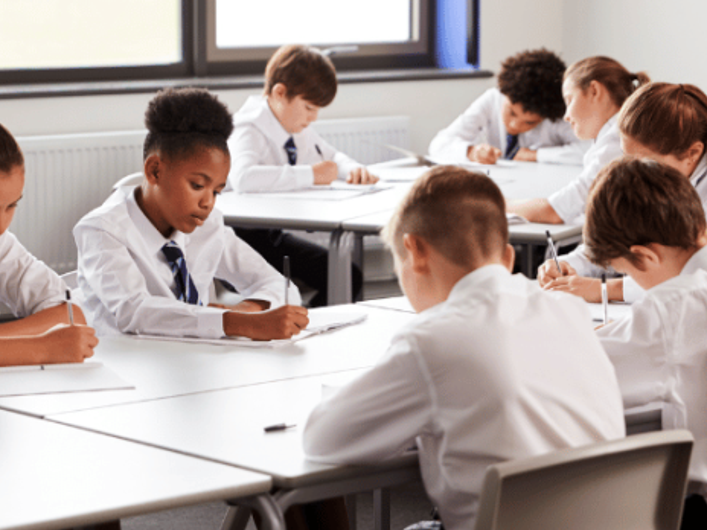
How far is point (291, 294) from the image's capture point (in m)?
3.02

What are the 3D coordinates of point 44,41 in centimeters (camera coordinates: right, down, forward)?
(-138, -100, 558)

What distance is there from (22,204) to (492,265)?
372 cm

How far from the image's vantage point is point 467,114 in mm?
5561

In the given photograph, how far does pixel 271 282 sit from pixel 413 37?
3.86m

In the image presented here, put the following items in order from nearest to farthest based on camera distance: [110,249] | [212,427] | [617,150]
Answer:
[212,427] → [110,249] → [617,150]

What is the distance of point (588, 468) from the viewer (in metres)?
1.65

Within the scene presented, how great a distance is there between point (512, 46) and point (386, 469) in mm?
5099

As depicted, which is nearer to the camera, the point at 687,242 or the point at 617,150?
the point at 687,242

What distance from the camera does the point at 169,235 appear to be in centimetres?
282

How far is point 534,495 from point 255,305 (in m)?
1.36

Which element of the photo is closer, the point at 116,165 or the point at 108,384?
the point at 108,384

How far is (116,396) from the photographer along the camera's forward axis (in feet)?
6.96

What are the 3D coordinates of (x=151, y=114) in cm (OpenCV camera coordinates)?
(-45, -34, 280)

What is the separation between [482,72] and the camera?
258 inches

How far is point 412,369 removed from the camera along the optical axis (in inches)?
68.5

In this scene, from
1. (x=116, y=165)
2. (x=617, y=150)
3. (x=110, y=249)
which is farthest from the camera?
(x=116, y=165)

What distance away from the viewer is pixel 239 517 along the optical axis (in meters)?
2.41

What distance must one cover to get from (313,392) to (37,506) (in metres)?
0.68

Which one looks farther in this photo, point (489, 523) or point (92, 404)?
point (92, 404)

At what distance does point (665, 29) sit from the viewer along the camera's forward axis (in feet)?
20.3

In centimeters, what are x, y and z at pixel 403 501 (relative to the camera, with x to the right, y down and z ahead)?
(14, 67, 353)

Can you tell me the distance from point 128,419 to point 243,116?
283 cm
